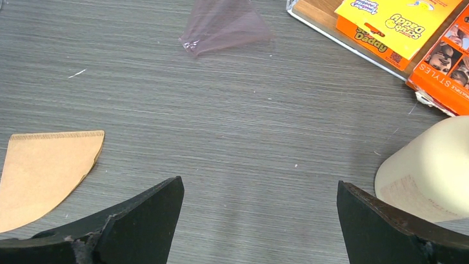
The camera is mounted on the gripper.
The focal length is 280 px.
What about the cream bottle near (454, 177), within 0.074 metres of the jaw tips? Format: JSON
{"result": false}
